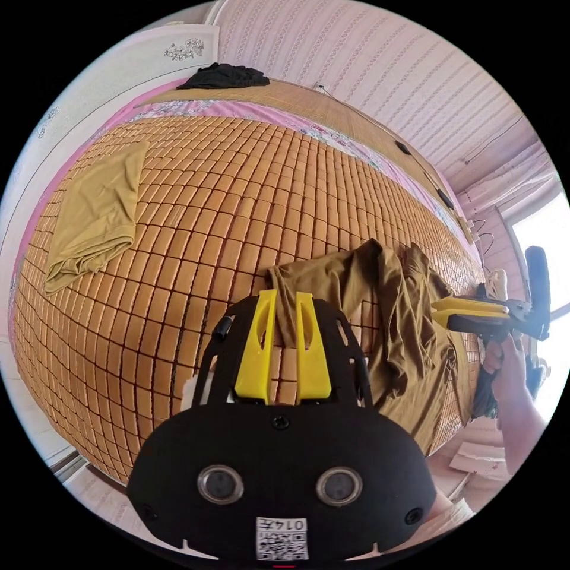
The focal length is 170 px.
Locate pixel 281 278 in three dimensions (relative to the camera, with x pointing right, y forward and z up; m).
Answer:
(-0.008, 0.206, 0.014)

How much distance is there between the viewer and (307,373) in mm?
67

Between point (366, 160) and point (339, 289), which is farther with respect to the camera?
point (366, 160)

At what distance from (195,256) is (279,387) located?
18.7cm

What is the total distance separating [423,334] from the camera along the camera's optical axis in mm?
277

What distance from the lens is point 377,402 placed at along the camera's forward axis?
0.210m

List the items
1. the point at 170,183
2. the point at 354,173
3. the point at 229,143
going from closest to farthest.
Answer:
the point at 170,183
the point at 229,143
the point at 354,173

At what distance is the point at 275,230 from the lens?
22.7cm

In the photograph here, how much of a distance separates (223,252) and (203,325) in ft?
0.299

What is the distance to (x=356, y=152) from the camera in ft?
1.322

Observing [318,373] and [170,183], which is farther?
[170,183]

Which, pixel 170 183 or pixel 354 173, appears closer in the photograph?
pixel 170 183

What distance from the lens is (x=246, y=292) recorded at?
0.195 m

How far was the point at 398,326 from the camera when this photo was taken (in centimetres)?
24.3

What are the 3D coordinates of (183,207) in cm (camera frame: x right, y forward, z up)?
(-15.0, 19.6, 11.8)

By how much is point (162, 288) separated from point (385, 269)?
32.7 cm

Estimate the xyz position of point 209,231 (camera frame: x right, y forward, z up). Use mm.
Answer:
(-103, 199, 76)

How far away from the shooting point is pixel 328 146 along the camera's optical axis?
0.361 meters

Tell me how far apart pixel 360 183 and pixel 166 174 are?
421 millimetres

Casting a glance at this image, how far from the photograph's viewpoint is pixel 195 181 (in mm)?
211

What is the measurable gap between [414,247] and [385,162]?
41.1 cm

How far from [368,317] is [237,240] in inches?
8.71

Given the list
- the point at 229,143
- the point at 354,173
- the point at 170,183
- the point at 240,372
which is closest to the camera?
the point at 240,372
